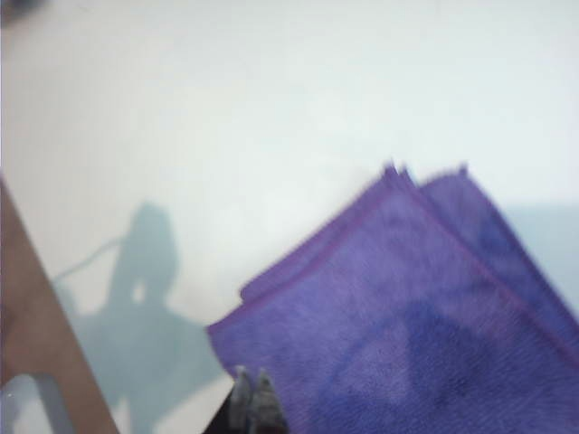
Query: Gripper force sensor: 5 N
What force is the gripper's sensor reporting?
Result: 5 N
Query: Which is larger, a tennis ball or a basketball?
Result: A basketball is larger than a tennis ball.
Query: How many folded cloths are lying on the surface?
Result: One
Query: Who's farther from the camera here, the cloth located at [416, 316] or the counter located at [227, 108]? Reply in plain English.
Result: The counter sits farther back.
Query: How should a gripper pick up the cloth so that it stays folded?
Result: Grip all its layers together
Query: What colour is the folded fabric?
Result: Purple
